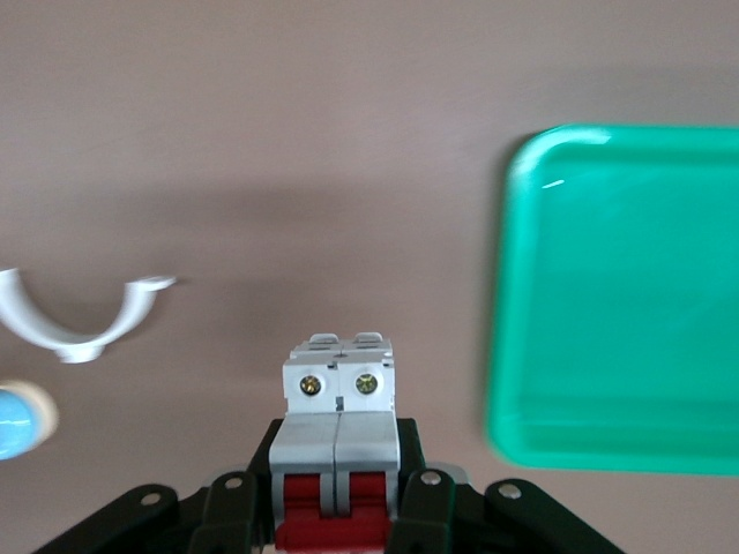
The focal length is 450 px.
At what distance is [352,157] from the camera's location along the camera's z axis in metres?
0.333

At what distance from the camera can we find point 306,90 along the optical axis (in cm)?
32.3

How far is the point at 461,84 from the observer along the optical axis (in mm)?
319

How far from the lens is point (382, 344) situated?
0.173 meters

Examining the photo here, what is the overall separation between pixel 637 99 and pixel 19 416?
0.536 m

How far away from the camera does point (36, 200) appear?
1.130ft

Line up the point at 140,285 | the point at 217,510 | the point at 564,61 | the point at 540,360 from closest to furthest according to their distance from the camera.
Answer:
1. the point at 217,510
2. the point at 564,61
3. the point at 140,285
4. the point at 540,360

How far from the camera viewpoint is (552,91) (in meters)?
0.319

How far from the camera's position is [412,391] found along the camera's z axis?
374mm

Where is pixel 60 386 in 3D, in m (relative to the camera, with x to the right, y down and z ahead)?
(-0.268, 0.092, 0.380)

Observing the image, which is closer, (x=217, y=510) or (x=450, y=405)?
(x=217, y=510)

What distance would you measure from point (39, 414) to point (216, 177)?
251 millimetres

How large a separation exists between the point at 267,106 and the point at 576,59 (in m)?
0.224

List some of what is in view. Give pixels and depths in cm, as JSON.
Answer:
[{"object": "breaker", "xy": [338, 398], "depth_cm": 14.4}]

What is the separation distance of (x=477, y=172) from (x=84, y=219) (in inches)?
12.04

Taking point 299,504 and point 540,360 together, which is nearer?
point 299,504

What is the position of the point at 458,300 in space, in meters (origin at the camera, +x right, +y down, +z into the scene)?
(0.069, 0.017, 0.355)

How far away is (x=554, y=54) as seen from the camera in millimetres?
314
